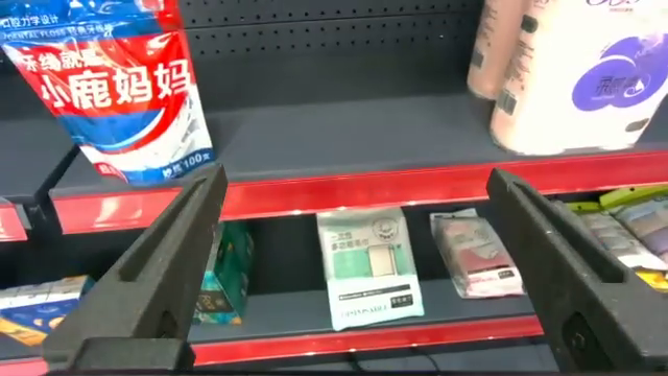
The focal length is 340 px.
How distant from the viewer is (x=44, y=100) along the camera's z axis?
30.7 centimetres

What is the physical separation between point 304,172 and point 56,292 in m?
0.48

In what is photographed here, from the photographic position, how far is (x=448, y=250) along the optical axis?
726mm

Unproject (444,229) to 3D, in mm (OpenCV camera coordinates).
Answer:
(240, 73, 755)

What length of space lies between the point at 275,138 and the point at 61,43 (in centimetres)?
20.6

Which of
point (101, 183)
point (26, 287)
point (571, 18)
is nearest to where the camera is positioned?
point (571, 18)

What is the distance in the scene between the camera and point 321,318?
0.64 meters

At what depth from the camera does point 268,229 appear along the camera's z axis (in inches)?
31.37

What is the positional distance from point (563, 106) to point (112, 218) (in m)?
0.46

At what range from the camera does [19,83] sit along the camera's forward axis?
0.51m

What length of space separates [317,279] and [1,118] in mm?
550

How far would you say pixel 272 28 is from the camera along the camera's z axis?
52.5cm

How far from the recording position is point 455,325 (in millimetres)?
640

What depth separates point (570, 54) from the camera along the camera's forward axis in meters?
0.28

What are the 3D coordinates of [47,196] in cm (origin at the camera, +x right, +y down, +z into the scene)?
(-29.7, 0.0, 34.8)

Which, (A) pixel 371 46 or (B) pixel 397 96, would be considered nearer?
(B) pixel 397 96

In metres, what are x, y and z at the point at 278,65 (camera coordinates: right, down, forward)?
(-0.089, -0.203, 0.527)

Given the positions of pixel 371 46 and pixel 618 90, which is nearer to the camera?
pixel 618 90

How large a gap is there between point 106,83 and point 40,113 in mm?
237

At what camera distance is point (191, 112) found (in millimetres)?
338

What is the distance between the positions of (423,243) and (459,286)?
0.405 ft

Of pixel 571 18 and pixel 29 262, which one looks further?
pixel 29 262

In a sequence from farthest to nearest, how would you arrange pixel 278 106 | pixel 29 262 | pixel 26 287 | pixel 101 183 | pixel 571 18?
1. pixel 29 262
2. pixel 26 287
3. pixel 278 106
4. pixel 101 183
5. pixel 571 18
